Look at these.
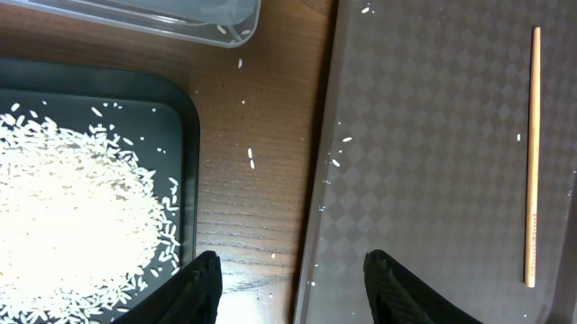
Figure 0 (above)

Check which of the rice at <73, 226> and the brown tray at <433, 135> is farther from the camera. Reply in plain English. Of the pair the rice at <73, 226> and the brown tray at <433, 135>, the one farther out is the brown tray.
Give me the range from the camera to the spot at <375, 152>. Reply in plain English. The estimated depth of the spot at <375, 152> from the camera is 22.3 centimeters.
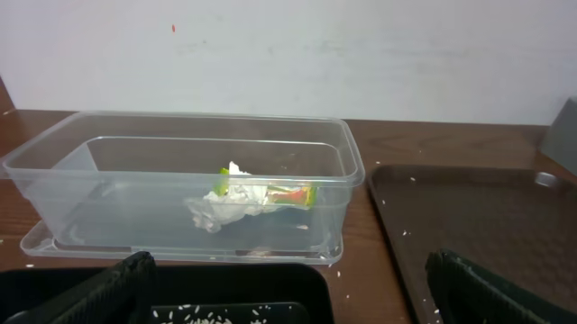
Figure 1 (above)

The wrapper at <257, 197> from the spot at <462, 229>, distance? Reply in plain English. A straight line from the wrapper at <257, 197> to the spot at <462, 229> would be 25.4 centimeters long.
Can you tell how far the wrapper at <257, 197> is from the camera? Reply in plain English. The photo places the wrapper at <257, 197> at a depth of 25.7 centimeters.
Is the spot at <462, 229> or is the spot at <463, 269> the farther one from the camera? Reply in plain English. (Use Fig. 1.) From the camera's viewpoint, the farther of the spot at <462, 229> and the spot at <463, 269> is the spot at <462, 229>.
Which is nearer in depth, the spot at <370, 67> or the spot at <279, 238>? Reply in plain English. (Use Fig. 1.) Between the spot at <370, 67> and the spot at <279, 238>, the one more in the foreground is the spot at <279, 238>.
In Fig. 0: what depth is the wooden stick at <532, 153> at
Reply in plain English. The wooden stick at <532, 153> lies at roughly 26.8 centimeters from the camera.
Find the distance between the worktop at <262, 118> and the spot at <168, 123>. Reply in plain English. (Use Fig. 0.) The real-world distance between the worktop at <262, 118> and the spot at <168, 123> is approximately 6.0 centimeters.
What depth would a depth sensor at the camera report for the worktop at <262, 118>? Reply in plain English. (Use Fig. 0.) Seen from the camera, the worktop at <262, 118> lies at a depth of 19.9 centimeters.
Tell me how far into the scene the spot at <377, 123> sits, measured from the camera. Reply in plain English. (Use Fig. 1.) The distance from the camera to the spot at <377, 123> is 60.4 centimeters.
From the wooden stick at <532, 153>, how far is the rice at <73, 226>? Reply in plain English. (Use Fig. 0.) The actual distance between the wooden stick at <532, 153> and the rice at <73, 226> is close to 36.7 centimeters.
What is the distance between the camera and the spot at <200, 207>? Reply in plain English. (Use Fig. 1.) The estimated depth of the spot at <200, 207> from the camera is 26.7 centimeters.
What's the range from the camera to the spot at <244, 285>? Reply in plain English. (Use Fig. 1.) Measured from the camera, the spot at <244, 285> is 24.9 centimeters away.
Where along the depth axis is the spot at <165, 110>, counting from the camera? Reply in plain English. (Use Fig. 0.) Measured from the camera, the spot at <165, 110> is 17.7 centimeters away.
